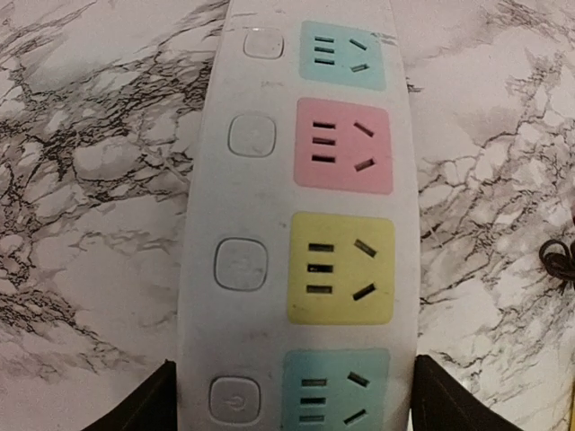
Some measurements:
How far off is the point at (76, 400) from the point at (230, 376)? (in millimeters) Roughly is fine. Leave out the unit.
96
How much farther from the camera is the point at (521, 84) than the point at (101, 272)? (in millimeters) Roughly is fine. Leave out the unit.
39
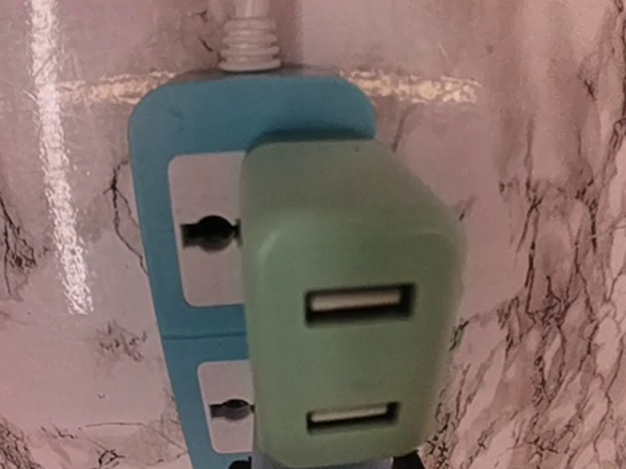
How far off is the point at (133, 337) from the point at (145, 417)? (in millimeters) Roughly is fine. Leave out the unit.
36
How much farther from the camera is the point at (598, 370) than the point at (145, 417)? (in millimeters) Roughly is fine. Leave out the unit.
25
